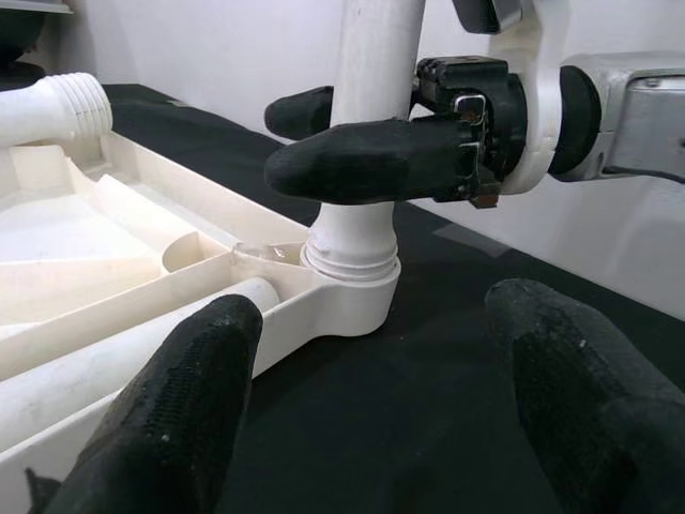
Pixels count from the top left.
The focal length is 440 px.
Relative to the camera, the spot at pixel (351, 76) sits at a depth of 20.2cm.
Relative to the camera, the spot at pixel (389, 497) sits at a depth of 18.4cm.
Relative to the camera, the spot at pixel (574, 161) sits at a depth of 19.6cm.
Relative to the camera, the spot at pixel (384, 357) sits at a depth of 25.6cm.
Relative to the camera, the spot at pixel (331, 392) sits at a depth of 22.9cm.
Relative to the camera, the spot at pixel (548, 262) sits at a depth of 39.6cm.
